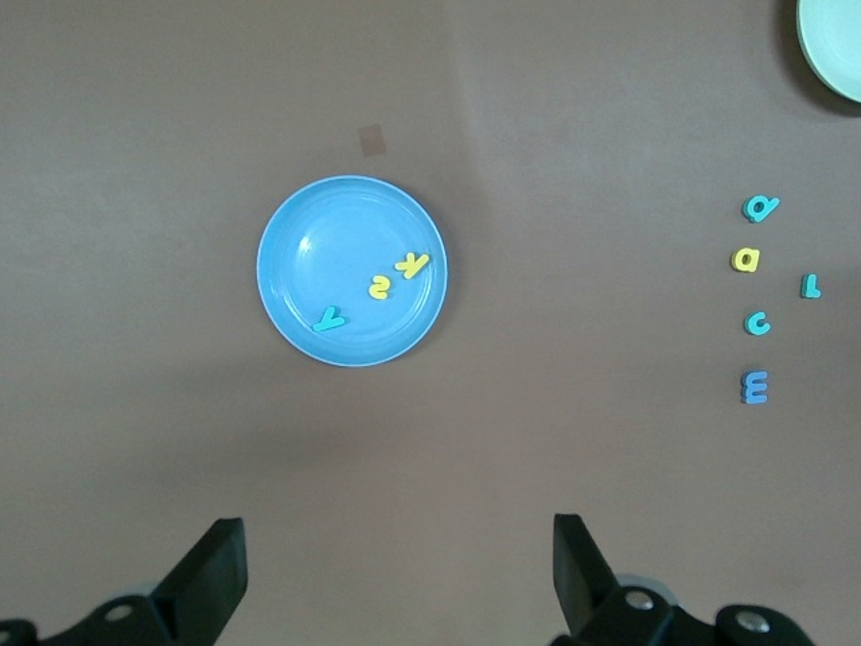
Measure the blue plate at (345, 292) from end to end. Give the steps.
True span ≈ 19.7 cm
Edge pixels: (257, 271), (447, 271)
Span in pixels = 447 - 257 = 190 px
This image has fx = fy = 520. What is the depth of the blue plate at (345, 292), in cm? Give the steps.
Depth = focal length * true span / span in pixels = 520 * 19.7 / 190 = 53.9 cm
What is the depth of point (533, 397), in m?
0.588
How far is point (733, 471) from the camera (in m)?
0.601
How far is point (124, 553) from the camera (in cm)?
62.2
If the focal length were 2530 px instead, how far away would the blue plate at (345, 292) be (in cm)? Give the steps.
Depth = focal length * true span / span in pixels = 2530 * 19.7 / 190 = 262.3 cm
